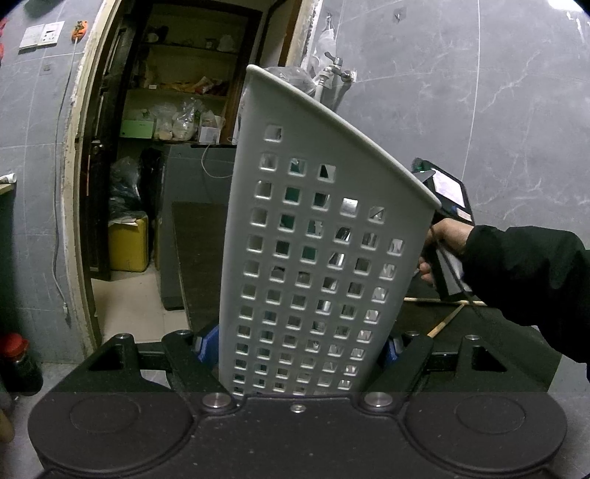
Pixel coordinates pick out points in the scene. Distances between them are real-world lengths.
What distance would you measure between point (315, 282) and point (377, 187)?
39 millimetres

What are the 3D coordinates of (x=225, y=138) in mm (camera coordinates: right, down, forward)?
(-534, -860, 1883)

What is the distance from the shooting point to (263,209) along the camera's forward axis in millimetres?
90

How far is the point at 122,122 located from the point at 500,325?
7.310 ft

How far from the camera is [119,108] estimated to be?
1337mm

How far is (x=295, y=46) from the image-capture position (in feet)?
2.70

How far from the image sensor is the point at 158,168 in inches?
57.09

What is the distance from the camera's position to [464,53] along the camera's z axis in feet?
1.34

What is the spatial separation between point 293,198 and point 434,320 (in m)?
0.30

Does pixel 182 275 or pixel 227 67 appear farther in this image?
pixel 227 67

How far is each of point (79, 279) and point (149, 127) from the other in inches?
53.45

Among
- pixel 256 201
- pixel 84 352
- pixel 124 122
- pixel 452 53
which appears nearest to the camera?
pixel 256 201

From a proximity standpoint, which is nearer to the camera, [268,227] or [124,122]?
[268,227]

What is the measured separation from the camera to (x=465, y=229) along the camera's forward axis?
0.28 metres

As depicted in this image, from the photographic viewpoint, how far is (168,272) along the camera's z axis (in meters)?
1.32

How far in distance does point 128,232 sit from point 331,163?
178.3cm

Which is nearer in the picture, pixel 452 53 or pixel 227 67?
pixel 452 53

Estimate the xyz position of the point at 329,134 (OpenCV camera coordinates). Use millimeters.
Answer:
(10, -37, 79)

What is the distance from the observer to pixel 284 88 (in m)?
0.07

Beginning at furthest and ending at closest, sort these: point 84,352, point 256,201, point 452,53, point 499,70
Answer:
point 84,352
point 452,53
point 499,70
point 256,201

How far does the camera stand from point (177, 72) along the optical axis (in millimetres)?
1622

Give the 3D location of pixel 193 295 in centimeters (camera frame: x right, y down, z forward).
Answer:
(-10.5, 4.2, 26.4)
